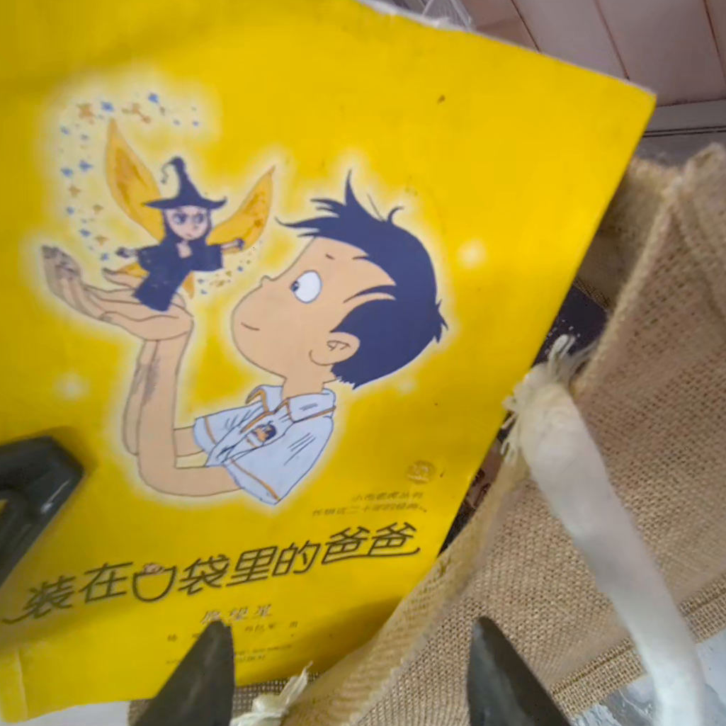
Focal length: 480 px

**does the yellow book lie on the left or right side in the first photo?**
Left.

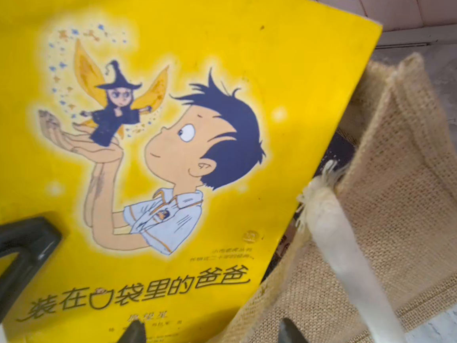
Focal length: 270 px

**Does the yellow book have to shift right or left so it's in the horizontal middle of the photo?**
Right.

